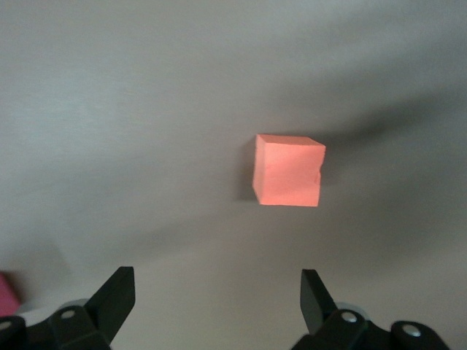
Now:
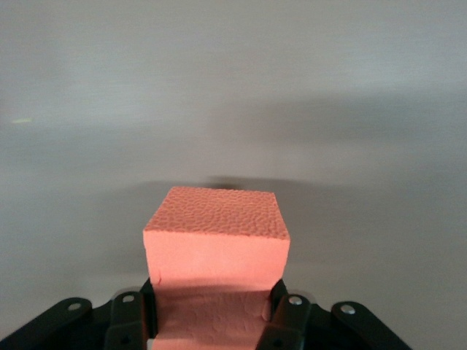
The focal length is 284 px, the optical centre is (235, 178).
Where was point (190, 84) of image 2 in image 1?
[57, 53]
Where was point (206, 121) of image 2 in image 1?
[76, 75]
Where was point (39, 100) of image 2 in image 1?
out of view
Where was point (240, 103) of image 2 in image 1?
[92, 58]
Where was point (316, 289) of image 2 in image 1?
[186, 173]
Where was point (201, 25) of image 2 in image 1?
[49, 12]
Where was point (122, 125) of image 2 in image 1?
[23, 90]
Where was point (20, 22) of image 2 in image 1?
out of view
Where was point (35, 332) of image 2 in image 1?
on the gripper
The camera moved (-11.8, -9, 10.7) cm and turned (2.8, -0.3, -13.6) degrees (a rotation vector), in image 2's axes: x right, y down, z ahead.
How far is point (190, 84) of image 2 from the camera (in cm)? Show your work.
In image 1: (57, 53)
Lens distortion: small
Corrected for the turn = (57, 53) rotated by (-2.8, 0.3, 13.6) degrees = (95, 33)
Shift in x = 95 − 190 = -95 px
Pixels from centre = 95 − 235 = -140 px
Depth = (focal length × move right − pixels from centre × move ahead) ÷ shift = (284 × (-11.8) − (-140) × 10.7) ÷ (-95) = (-3351.2 − (-1498)) ÷ (-95) = -1853.2 ÷ (-95) = 19.5 cm
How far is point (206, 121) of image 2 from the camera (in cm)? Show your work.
In image 1: (76, 75)
Lens distortion: small
Corrected for the turn = (76, 75) rotated by (-2.8, 0.3, 13.6) degrees = (107, 57)
Shift in x = 107 − 206 = -99 px
Pixels from centre = 107 − 235 = -128 px
Depth = (focal length × move right − pixels from centre × move ahead) ÷ shift = (284 × (-11.8) − (-128) × 10.7) ÷ (-99) = (-3351.2 − (-1369.6)) ÷ (-99) = -1981.6 ÷ (-99) = 20.0 cm
